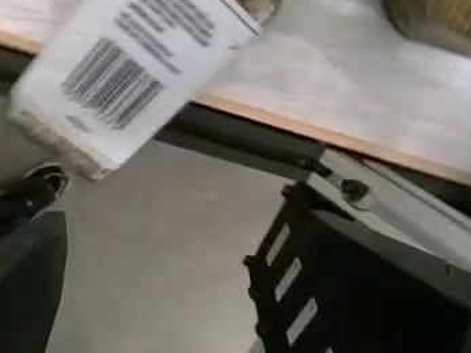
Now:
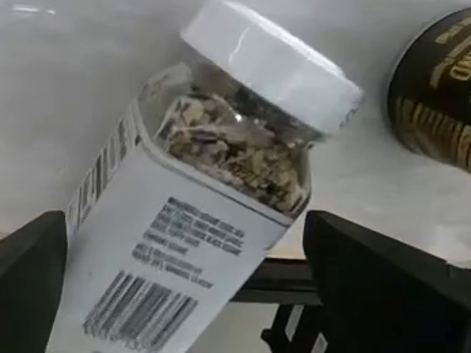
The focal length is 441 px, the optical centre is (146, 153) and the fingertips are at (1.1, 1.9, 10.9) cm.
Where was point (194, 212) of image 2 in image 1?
out of view
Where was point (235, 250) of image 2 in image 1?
[203, 42]
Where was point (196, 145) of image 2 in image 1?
out of view
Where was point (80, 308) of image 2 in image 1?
[62, 67]
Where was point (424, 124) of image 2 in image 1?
out of view
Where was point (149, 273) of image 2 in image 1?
[126, 45]
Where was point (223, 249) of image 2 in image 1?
[193, 37]
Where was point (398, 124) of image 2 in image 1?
[390, 0]
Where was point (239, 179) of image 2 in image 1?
out of view
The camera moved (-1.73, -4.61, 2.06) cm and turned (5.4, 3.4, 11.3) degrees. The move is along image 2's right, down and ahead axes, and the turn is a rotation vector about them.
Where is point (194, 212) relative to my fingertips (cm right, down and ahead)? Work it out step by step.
In image 1: out of view, so can't triangulate
Depth: about 9.6 cm
Right of the camera = (x - centre x) * depth / focal length = (194 - 146) * 9.6 / 441 = 1.0 cm
Down from the camera = (y - centre y) * depth / focal length = (212 - 153) * 9.6 / 441 = 1.3 cm
Offset = (right, down, depth) - fingertips = (1.0, 1.3, 9.6) - (1.1, 1.9, 10.9) = (-0.1, -0.6, -1.3) cm
Is that point where the fingertips would close? yes
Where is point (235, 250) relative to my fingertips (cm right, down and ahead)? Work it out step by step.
In image 1: (203, 42)
Lens distortion: small
Without the rotation = (203, 42) rotated by (-5.4, -3.4, -11.3) degrees = (158, 79)
Disparity in y = 79 - 250 = -171 px
Pixels from centre = 79 - 153 = -74 px
Depth = (focal length * move down - pixels from centre * move ahead) / disparity = (441 * (-4.61) - (-74) * 2.06) / (-171) = (-2033.01 - (-152.44)) / (-171) = -1880.57 / (-171) = 11.0 cm
Right of the camera = (x - centre x) * depth / focal length = (235 - 146) * 11.0 / 441 = 2.2 cm
Down from the camera = (y - centre y) * depth / focal length = (250 - 153) * 11.0 / 441 = 2.4 cm
Offset = (right, down, depth) - fingertips = (2.2, 2.4, 11.0) - (1.1, 1.9, 10.9) = (1.1, 0.5, 0.1) cm
Is that point where the fingertips would close? yes
